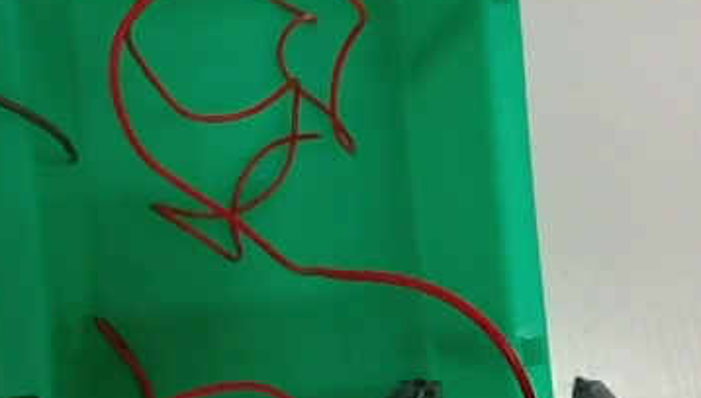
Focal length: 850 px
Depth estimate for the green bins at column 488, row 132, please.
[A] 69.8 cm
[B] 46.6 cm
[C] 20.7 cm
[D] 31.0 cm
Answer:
[C]
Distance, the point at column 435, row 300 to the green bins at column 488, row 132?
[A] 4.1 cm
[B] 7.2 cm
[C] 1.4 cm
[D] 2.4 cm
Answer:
[B]
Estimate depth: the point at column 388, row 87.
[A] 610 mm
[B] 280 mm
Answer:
[B]
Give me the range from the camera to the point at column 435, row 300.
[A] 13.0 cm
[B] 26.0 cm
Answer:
[B]
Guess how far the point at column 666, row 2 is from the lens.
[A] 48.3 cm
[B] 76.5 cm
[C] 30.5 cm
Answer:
[C]
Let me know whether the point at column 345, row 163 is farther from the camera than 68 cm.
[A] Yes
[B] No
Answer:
[B]
